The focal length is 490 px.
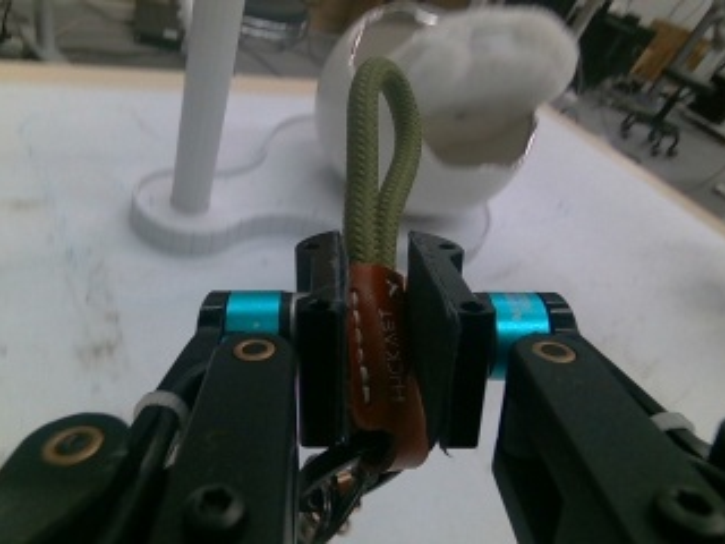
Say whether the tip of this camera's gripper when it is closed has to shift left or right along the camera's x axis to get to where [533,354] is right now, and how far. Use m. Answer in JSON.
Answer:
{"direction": "right", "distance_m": 0.022}

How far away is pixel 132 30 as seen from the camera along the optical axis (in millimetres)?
1874

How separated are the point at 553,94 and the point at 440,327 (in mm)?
243

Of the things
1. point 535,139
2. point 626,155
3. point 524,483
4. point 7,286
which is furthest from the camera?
point 626,155

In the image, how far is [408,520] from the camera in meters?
0.185

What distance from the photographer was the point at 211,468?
0.051m

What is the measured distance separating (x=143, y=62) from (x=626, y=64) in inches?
139.82

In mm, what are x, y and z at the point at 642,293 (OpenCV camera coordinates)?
(216, 17, 394)

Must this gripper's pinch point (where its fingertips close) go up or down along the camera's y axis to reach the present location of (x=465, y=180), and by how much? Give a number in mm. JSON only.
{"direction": "up", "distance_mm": 57}

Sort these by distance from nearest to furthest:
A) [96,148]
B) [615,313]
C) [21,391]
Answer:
[21,391]
[96,148]
[615,313]

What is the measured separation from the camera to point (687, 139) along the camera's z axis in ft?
12.303

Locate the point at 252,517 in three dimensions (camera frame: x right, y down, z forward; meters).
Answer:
(-0.010, 0.023, 0.045)

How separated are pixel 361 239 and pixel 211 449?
6.6cm

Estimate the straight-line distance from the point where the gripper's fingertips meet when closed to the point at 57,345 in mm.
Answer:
142

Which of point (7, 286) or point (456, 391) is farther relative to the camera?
point (7, 286)

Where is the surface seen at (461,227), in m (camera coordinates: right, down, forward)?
(0.066, -0.030, 0.338)

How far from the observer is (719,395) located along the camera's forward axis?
1.072ft

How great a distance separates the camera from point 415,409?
0.310 feet

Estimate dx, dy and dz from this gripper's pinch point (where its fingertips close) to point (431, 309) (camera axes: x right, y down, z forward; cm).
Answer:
(0.9, 0.0, -2.4)

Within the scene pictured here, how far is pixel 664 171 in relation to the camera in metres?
2.951

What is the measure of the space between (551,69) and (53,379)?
10.62 inches

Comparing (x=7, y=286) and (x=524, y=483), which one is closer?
(x=524, y=483)

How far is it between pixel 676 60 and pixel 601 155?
12.861 feet

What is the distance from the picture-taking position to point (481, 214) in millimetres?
364

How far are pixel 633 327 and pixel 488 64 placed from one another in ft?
0.712

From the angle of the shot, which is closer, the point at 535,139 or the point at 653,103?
the point at 535,139

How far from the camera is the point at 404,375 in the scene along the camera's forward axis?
0.096 meters
